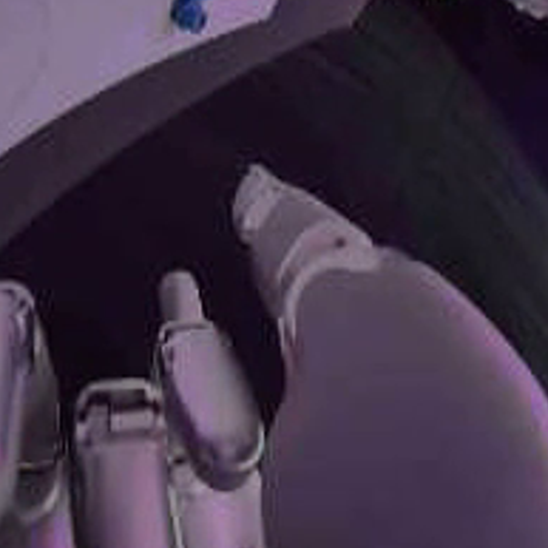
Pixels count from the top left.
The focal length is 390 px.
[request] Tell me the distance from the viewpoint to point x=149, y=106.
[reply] 315mm.
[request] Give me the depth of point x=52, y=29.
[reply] 167mm.
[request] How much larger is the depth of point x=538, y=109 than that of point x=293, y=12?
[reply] 1626mm.
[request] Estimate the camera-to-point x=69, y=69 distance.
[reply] 196mm.
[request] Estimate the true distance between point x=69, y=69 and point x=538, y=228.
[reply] 2094mm.
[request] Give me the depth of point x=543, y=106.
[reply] 2048mm.
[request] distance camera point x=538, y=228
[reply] 1693mm.
